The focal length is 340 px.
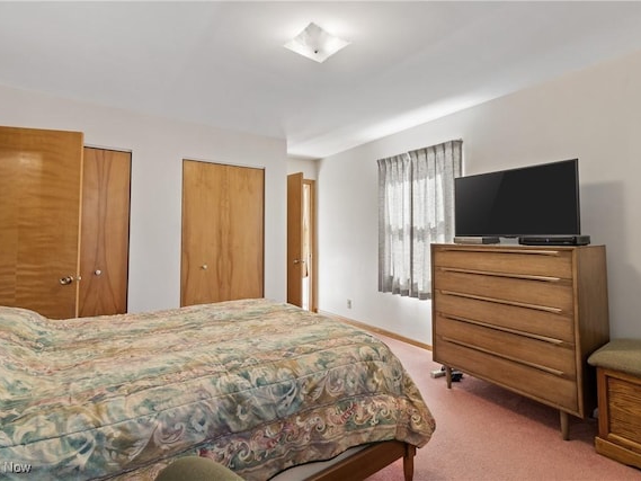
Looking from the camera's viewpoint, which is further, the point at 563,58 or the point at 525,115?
the point at 525,115

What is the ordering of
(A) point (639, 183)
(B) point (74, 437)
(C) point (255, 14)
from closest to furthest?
(B) point (74, 437) < (C) point (255, 14) < (A) point (639, 183)

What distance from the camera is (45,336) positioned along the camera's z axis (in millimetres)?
1667

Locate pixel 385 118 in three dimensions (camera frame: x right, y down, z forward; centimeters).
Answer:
(69, -128, 353)

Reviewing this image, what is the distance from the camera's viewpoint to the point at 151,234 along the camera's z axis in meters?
3.39

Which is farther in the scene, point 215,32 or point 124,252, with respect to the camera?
point 124,252

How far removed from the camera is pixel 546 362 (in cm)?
210

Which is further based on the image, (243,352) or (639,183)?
(639,183)

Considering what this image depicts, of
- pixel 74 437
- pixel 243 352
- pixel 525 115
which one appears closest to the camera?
pixel 74 437

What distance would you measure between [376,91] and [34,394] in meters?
2.84

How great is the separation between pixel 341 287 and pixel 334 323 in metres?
3.23

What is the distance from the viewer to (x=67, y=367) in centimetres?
129

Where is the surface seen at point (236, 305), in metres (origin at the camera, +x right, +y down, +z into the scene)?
(-0.57, 0.44, 2.30)

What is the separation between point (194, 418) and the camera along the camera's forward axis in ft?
3.55

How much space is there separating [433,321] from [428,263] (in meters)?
0.83

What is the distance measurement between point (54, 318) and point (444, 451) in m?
2.85

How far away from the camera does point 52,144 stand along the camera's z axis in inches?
103

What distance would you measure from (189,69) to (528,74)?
8.35 ft

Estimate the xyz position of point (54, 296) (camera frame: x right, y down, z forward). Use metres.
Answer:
(-1.99, 0.42, 2.59)

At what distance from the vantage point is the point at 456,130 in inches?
132

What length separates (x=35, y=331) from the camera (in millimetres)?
1641

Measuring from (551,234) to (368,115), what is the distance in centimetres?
201

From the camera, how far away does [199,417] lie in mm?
1091
